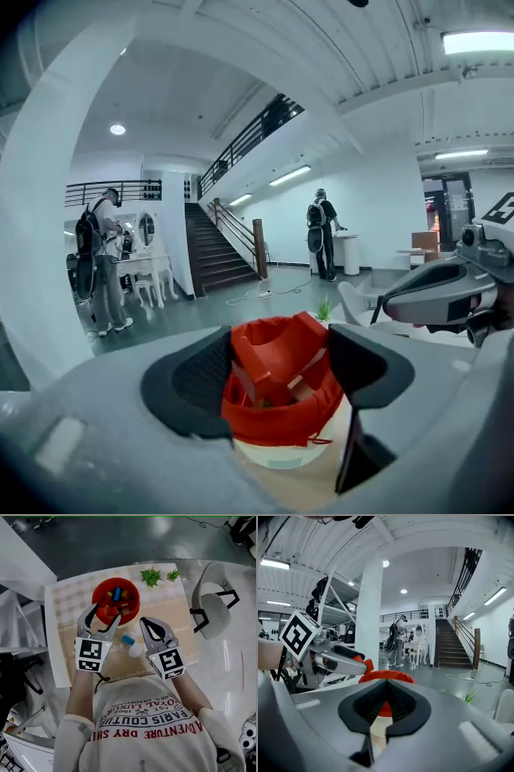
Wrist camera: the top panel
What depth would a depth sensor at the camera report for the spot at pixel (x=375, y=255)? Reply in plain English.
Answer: The range from the camera to the spot at pixel (x=375, y=255) is 2.36 m.
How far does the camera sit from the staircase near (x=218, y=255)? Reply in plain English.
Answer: The picture puts the staircase near (x=218, y=255) at a depth of 3.49 m.
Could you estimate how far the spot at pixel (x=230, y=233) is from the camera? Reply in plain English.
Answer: Seen from the camera, the spot at pixel (x=230, y=233) lies at a depth of 4.25 m.
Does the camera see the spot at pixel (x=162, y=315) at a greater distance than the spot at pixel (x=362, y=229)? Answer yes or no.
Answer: No.
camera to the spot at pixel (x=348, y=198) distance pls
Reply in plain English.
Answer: The spot at pixel (x=348, y=198) appears at a camera distance of 2.58 m.
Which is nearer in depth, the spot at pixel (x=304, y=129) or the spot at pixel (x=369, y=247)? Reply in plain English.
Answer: Depth-wise, of the spot at pixel (x=304, y=129) and the spot at pixel (x=369, y=247), the nearer is the spot at pixel (x=304, y=129).
